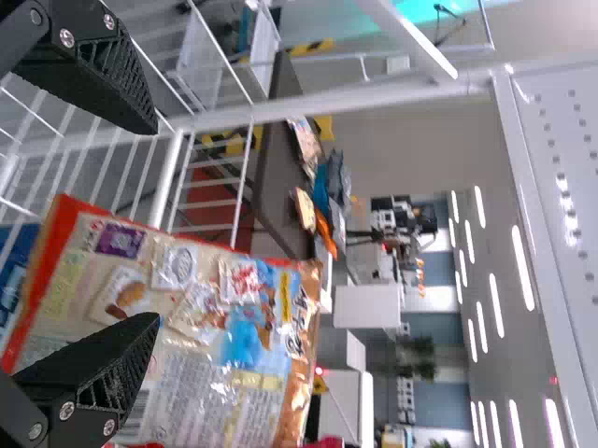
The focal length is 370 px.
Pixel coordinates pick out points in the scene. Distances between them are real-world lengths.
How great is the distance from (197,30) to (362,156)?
1202 mm

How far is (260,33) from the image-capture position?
1.991 metres

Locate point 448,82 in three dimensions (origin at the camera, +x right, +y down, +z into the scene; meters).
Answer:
(0.139, -0.134, 0.350)

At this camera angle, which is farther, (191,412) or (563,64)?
(563,64)

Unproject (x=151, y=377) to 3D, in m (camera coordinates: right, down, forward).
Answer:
(-0.098, 0.102, 0.237)

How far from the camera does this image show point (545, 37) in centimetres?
171.2

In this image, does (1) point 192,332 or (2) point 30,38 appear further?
(1) point 192,332

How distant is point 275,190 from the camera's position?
1.217 meters

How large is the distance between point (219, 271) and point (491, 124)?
1901 mm

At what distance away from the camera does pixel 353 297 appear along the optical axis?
4.915 m

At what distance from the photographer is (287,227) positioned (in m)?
1.285

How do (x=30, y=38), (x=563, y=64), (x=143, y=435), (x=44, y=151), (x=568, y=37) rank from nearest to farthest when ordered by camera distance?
(x=30, y=38) → (x=143, y=435) → (x=563, y=64) → (x=44, y=151) → (x=568, y=37)

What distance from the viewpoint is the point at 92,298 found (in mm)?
244

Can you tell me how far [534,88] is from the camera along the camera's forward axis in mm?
322

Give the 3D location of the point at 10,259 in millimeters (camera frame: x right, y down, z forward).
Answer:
(-248, 32, 309)

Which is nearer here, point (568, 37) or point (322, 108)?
point (322, 108)

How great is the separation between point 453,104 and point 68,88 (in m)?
1.897

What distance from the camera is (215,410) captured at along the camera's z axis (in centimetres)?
24.2

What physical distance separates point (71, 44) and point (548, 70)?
370 millimetres

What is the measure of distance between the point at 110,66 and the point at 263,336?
208mm

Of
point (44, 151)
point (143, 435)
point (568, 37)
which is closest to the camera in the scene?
point (143, 435)

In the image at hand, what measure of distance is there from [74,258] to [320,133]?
1.797 meters

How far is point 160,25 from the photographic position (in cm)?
194.6
